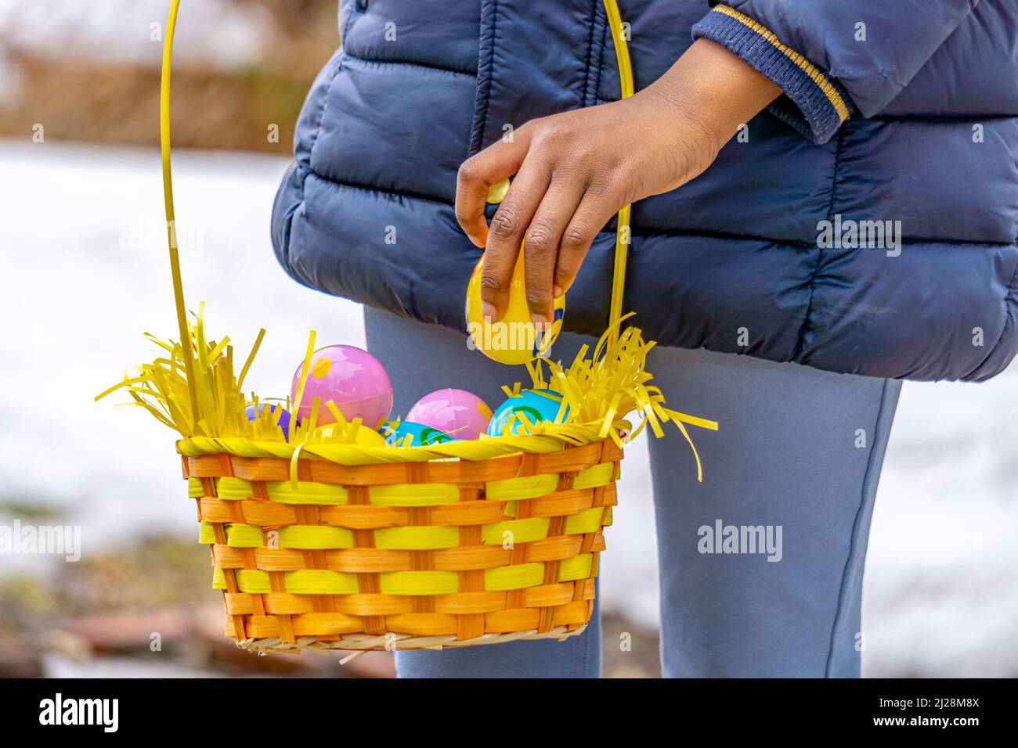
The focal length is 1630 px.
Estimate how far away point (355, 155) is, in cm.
82.9
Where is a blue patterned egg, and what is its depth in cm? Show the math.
Position in the image: (525, 409)
Endpoints: (488, 425), (561, 398)
Size in the image = √((561 − 488)² + (425 − 398)²) = 78 px
Physical size ≈ 3.7 cm
Depth = focal length × physical size ÷ size in the image = 1630 × 3.7 ÷ 78 = 77.3 cm
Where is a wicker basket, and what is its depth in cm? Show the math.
Position in the image: (406, 548)
Endpoints: (213, 552), (604, 542)
Size in the image = √((604 − 213)² + (552 − 542)²) = 391 px
Physical size ≈ 17.3 cm
Depth = focal length × physical size ÷ size in the image = 1630 × 17.3 ÷ 391 = 72.1 cm
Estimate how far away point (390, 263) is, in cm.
81.6
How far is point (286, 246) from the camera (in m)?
0.869
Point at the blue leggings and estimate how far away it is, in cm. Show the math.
Position in the image: (716, 521)
Endpoints: (394, 411), (862, 554)
Size in the image = √((862 − 394)² + (554 − 411)²) = 489 px
Physical size ≈ 25.2 cm
Depth = focal length × physical size ÷ size in the image = 1630 × 25.2 ÷ 489 = 84.0 cm
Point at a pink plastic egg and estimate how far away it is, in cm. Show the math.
Position in the image: (345, 386)
Endpoints: (294, 375), (391, 396)
Size in the image = √((391 − 294)² + (396 − 375)²) = 99 px
Physical size ≈ 5.1 cm
Depth = focal length × physical size ÷ size in the image = 1630 × 5.1 ÷ 99 = 84.0 cm
